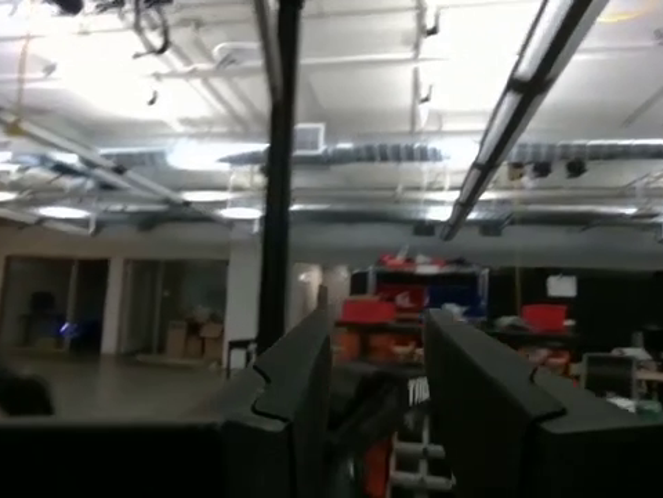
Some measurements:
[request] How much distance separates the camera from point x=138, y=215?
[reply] It's roughly 563.4 centimeters from the lens.
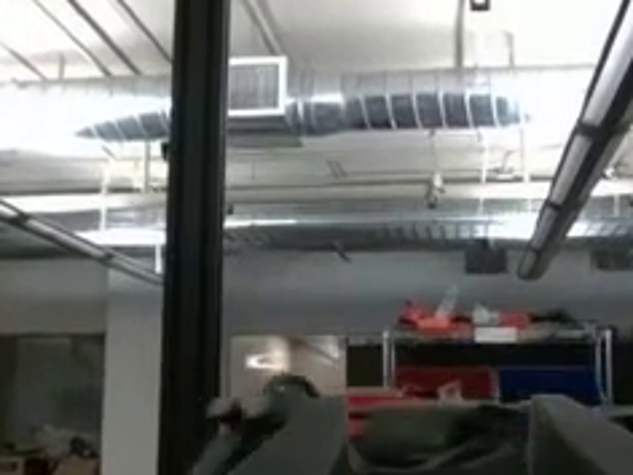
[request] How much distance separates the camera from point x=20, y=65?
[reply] It's roughly 415.4 centimeters from the lens.
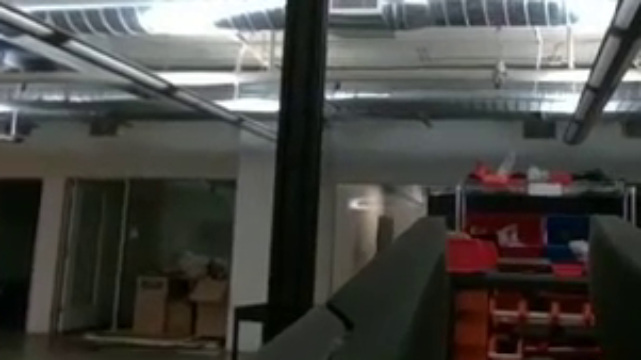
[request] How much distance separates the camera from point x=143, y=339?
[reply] It's roughly 561.7 centimeters from the lens.
